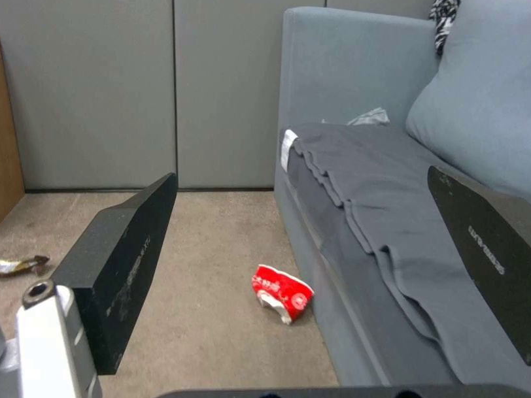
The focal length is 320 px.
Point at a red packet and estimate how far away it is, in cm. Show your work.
Position in the image: (282, 293)
Opposite edges: (253, 275), (305, 310)
Apparent size = √((305 − 253)² + (310 − 275)²) = 63 px
Actual size ≈ 15.8 cm
Depth = focal length × actual size ÷ apparent size = 320 × 15.8 ÷ 63 = 80.3 cm
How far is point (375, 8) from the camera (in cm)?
121.1
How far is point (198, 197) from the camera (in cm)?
132.0
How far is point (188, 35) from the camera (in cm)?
113.2
